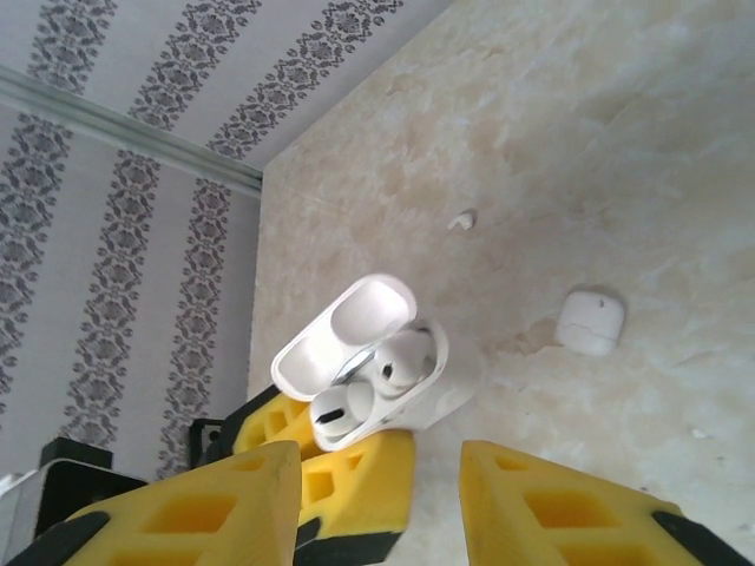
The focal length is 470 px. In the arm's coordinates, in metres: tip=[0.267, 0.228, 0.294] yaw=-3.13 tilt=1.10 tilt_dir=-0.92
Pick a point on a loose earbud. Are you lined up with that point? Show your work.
Loose earbud: pixel (464, 219)
Where the gripper would land, going straight down: (745, 454)
Error right in the image ≈ -0.179 m
Error up in the image ≈ 0.223 m
Image right, in the arm's axes = (cos(yaw), sin(yaw)) = (cos(-3.13), sin(-3.13)) = (-1.000, -0.012)
Image up, in the arm's axes = (-sin(yaw), cos(yaw)) = (0.012, -1.000)
Move = error right × image right + error up × image up = -0.179 × (-1.000, -0.012) + 0.223 × (0.012, -1.000) = (0.182, -0.221) m
Target = tip + move = (0.267, 0.228) + (0.182, -0.221) = (0.449, 0.007) m
Length of the move = √(0.182² + (-0.221)²) = 0.286 m
Lined up (within 0.02 m)? 0.286 ≥ 0.02, so no
